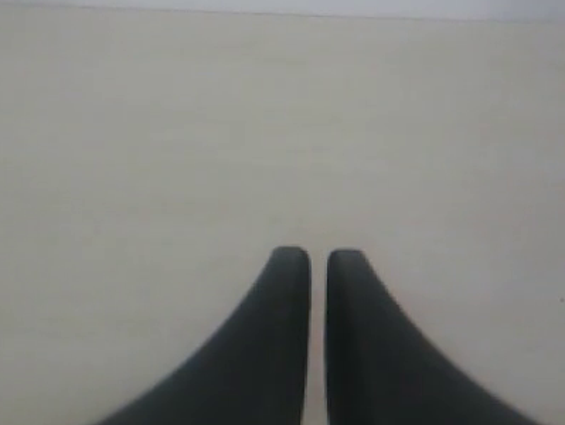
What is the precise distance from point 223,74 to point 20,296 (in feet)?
0.849

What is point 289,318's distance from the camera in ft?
0.298

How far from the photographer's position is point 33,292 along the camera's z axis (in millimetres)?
384

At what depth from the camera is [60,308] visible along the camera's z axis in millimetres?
374

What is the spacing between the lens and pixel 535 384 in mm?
331

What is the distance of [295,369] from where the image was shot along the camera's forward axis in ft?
0.280

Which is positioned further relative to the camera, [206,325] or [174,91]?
[174,91]

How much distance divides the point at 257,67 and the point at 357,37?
0.357 feet

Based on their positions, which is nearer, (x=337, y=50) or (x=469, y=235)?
(x=469, y=235)

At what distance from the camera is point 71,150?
1.588ft

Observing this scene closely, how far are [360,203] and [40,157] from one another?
0.710 feet

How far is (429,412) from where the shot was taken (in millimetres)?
66

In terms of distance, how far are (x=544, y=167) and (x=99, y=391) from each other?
0.309m

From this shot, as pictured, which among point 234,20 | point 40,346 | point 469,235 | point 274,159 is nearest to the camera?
point 40,346

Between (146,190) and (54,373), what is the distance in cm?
13.8

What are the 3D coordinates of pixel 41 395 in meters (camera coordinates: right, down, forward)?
(-0.107, 0.081, 0.334)

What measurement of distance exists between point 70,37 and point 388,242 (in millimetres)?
370

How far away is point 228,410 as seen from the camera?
0.227ft

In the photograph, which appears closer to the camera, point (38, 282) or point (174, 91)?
point (38, 282)

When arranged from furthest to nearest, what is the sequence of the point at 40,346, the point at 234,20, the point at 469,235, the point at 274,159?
the point at 234,20
the point at 274,159
the point at 469,235
the point at 40,346

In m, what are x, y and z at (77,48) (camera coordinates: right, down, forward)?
(-0.176, -0.141, 0.602)

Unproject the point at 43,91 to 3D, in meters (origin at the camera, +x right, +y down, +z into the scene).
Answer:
(-0.184, -0.094, 0.547)

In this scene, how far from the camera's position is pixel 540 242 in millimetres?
405
